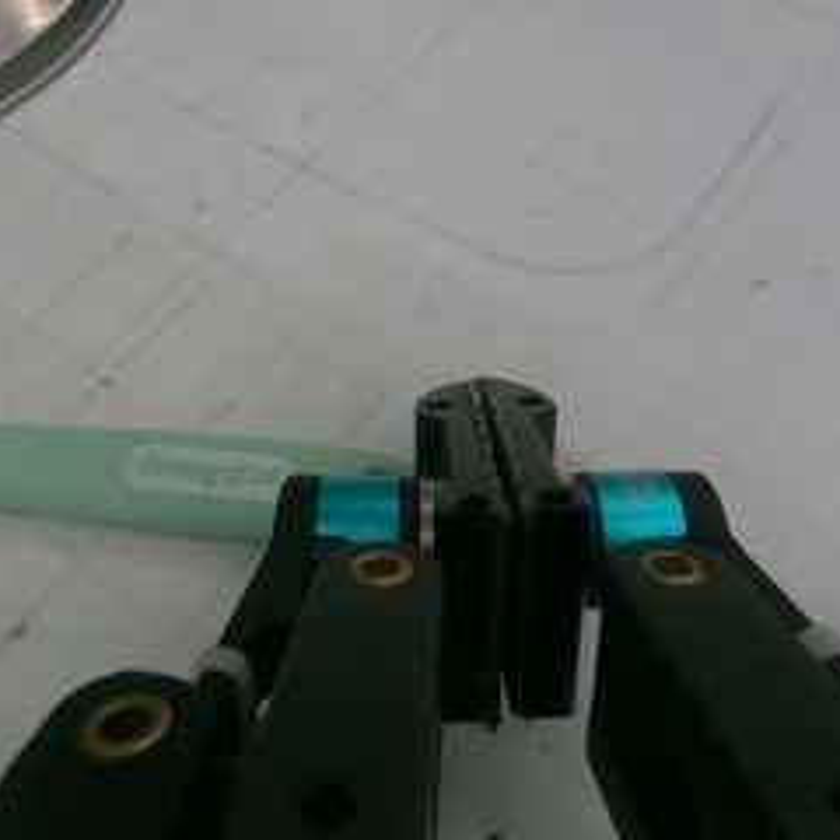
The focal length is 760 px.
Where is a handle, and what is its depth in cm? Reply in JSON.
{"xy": [8, 463], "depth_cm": 11.1}
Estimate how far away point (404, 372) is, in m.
0.124
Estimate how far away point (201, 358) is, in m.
0.125
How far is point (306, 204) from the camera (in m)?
0.142
